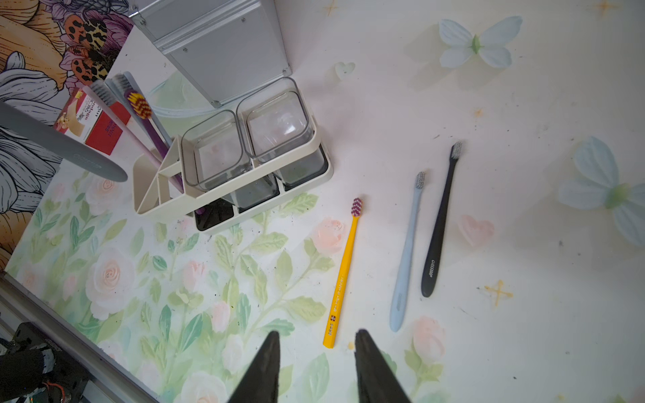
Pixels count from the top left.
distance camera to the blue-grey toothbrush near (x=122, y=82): 21.4 cm
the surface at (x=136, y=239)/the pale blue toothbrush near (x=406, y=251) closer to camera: the pale blue toothbrush near (x=406, y=251)
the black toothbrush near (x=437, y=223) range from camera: 27.8 cm
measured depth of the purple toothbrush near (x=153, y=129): 25.1 cm
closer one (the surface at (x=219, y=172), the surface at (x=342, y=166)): the surface at (x=219, y=172)
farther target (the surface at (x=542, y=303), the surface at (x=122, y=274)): the surface at (x=122, y=274)
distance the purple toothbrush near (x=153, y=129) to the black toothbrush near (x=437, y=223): 34.7 cm
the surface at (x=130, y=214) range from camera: 41.9 cm
